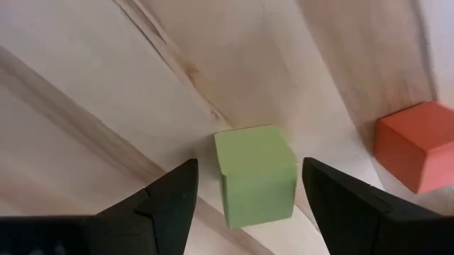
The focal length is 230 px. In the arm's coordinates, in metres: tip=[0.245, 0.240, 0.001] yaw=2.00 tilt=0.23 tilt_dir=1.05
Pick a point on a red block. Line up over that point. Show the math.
Red block: pixel (418, 144)
Where the gripper would land: (253, 167)
Gap right in the image ~ 0.070 m
Gap up in the image ~ 0.015 m
Image right, in the arm's axes = (cos(yaw), sin(yaw)) = (cos(2.00), sin(2.00)) = (-0.416, 0.909)
Image up, in the arm's axes = (-sin(yaw), cos(yaw)) = (-0.909, -0.416)
Move = gap right * image right + gap up * image up = 0.070 * (-0.416, 0.909) + 0.015 * (-0.909, -0.416) = (-0.043, 0.057) m
Goal = tip + move = (0.245, 0.240) + (-0.043, 0.057) = (0.202, 0.297) m
Distance to move = sqrt((-0.043)**2 + 0.057**2) = 0.071 m
Lined up before the move (within 0.02 m)? 0.071 >= 0.02, so no
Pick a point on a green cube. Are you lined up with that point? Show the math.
Green cube: pixel (255, 173)
Where the gripper would land: (253, 167)
Gap right in the image ~ -0.005 m
Gap up in the image ~ 0.014 m (measured parallel to the ground, though from here the point appears below the landing spot)
Image right, in the arm's axes = (cos(yaw), sin(yaw)) = (cos(2.00), sin(2.00)) = (-0.416, 0.909)
Image up, in the arm's axes = (-sin(yaw), cos(yaw)) = (-0.909, -0.416)
Move = gap right * image right + gap up * image up = -0.005 * (-0.416, 0.909) + 0.014 * (-0.909, -0.416) = (-0.011, -0.010) m
Goal = tip + move = (0.245, 0.240) + (-0.011, -0.010) = (0.234, 0.230) m
Distance to move = sqrt((-0.011)**2 + (-0.010)**2) = 0.015 m
Lined up (within 0.02 m)? 0.015 < 0.02, so yes
